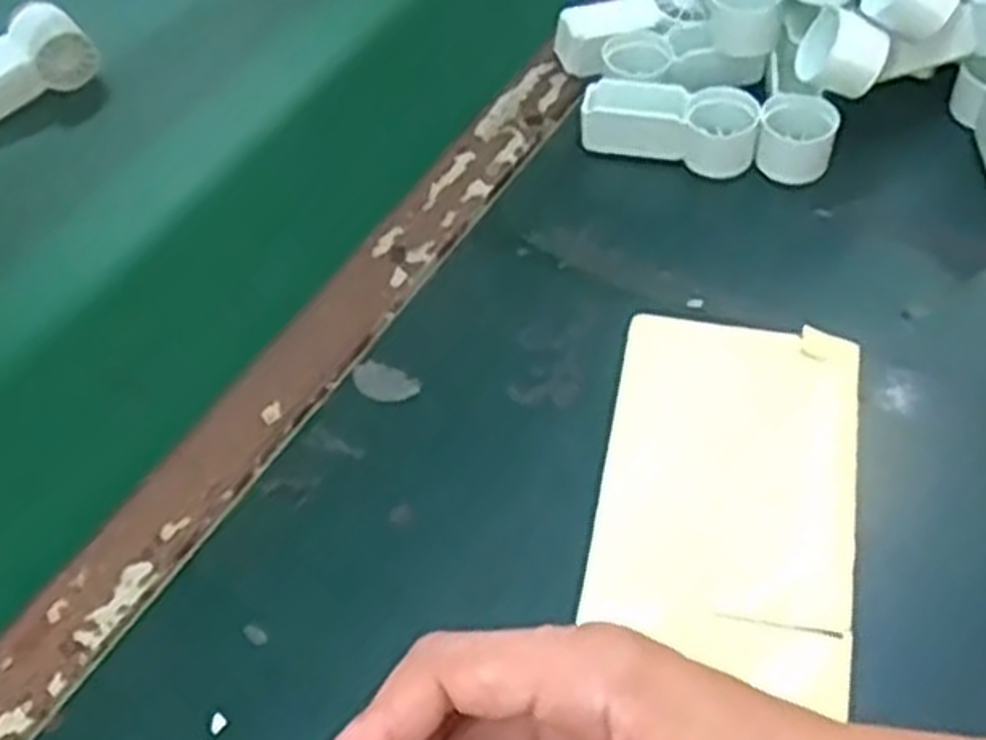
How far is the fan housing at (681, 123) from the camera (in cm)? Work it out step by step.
Edge pixels: (580, 123), (757, 136)
Real span: about 9.6 cm
Apparent span = sqrt((757 - 580)^2 + (136 - 123)^2) = 177 px
Focal length: about 1150 px
Distance = focal length * real span / apparent span = 1150 * 9.6 / 177 = 62.4 cm
